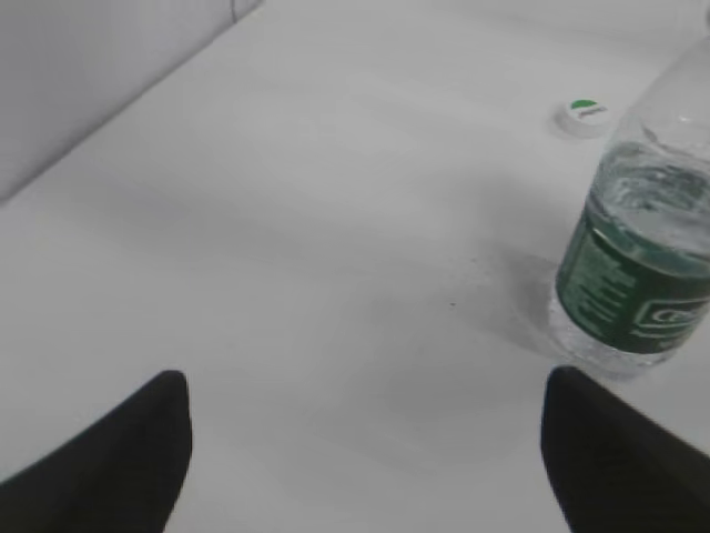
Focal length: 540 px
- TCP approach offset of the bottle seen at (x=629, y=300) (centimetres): 11
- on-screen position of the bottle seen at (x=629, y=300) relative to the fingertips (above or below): above
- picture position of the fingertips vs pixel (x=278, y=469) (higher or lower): higher
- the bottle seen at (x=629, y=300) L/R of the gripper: right
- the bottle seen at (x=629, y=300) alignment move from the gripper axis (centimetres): 11 right, 3 down
